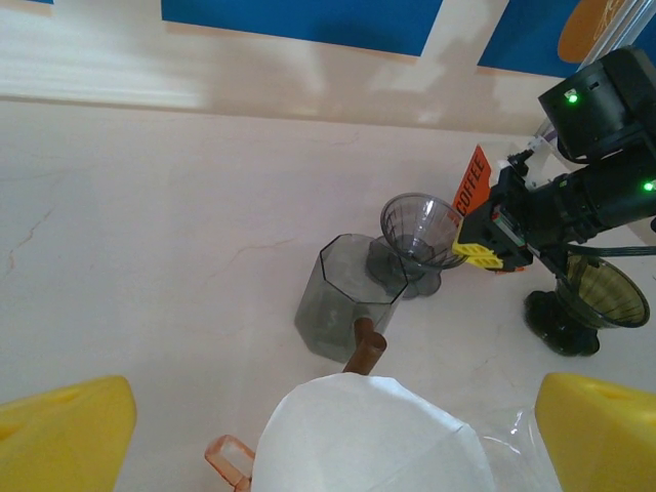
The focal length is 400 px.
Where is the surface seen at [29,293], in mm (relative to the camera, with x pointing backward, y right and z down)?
(-370, -277, 44)

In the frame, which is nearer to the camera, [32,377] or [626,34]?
[32,377]

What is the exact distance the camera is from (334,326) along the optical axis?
0.362m

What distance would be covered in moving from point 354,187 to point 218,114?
26.3 cm

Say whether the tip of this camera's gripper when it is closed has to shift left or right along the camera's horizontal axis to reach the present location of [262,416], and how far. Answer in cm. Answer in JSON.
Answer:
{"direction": "left", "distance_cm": 5.8}

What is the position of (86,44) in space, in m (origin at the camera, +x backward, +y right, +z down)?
(-0.539, -0.327, -0.272)

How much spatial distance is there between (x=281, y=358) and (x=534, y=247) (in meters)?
0.259

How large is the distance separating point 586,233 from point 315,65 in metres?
0.489

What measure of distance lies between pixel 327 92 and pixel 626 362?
1.932 feet

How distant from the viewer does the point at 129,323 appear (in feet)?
1.225

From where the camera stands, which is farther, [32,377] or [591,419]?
[32,377]

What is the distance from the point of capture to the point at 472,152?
30.44 inches

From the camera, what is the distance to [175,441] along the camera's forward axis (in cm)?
31.7

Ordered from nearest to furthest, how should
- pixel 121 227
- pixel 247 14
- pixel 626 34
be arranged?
1. pixel 121 227
2. pixel 247 14
3. pixel 626 34

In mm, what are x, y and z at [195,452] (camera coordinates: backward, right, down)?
(-314, -105, 163)

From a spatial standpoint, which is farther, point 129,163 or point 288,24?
point 288,24

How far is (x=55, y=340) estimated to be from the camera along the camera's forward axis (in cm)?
34.6

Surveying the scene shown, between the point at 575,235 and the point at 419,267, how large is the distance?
162mm

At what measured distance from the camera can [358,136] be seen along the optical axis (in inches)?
27.81

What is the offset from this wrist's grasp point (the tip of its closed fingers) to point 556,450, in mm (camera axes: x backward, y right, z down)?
(7, 48, 10)

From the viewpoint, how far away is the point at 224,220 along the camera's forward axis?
492mm

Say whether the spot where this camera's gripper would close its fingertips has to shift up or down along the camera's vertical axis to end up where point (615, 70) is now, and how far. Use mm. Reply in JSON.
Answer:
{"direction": "up", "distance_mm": 160}

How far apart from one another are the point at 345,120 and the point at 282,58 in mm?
170

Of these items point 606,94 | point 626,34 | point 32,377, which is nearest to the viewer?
point 606,94

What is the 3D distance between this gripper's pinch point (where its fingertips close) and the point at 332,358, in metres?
0.311

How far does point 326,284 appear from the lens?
342mm

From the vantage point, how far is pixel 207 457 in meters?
0.267
